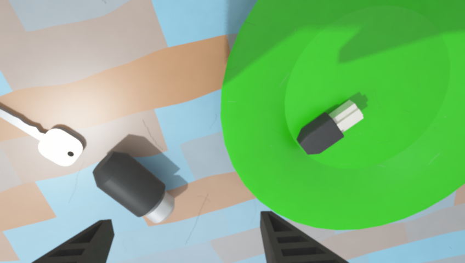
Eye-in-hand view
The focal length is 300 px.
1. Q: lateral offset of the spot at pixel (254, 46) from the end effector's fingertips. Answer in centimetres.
right by 3.1 cm
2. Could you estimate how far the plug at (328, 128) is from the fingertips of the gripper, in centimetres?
10.4 cm
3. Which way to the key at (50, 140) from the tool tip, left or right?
left
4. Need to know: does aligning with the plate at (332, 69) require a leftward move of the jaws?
no
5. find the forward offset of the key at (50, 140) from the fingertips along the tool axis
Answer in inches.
3.1 in
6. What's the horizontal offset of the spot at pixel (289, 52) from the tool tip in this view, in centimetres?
right by 5.2 cm
